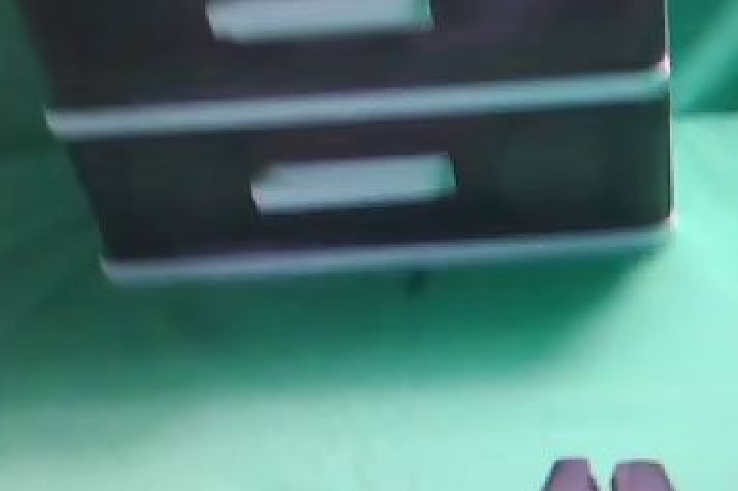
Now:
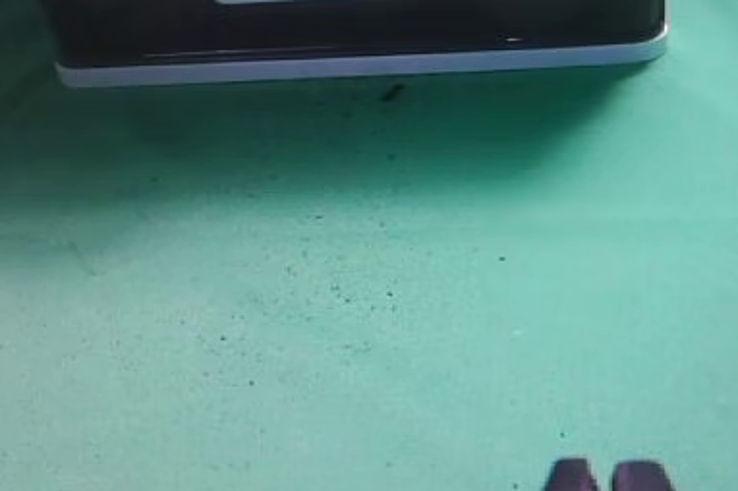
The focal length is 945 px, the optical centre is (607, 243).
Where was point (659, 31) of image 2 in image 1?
[667, 218]
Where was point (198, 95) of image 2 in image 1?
[234, 287]
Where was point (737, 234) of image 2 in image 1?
out of view
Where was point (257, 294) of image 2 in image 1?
[284, 484]
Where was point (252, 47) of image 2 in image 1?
[287, 241]
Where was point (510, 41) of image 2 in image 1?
[529, 231]
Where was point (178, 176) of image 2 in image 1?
[213, 367]
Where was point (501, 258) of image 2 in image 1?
[518, 443]
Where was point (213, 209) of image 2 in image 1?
[245, 399]
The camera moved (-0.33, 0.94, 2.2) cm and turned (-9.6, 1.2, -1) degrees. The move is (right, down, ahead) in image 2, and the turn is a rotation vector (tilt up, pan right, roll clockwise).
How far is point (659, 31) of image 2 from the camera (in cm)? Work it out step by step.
In image 1: (667, 218)
Lens distortion: small
Corrected for the turn = (667, 218) rotated by (9.6, -1.2, 1) degrees = (650, 58)
Shift in y = 58 - 31 = 27 px
Pixels from centre = 58 - 243 = -185 px
Depth = (focal length * move down - pixels from centre * move ahead) / shift = (945 * 0.94 - (-185) * 2.2) / 27 = (888.3 - (-407)) / 27 = 1295.3 / 27 = 48.0 cm
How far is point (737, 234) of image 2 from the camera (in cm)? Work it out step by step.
In image 1: out of view, so can't triangulate
Depth by eye ~ 37.4 cm
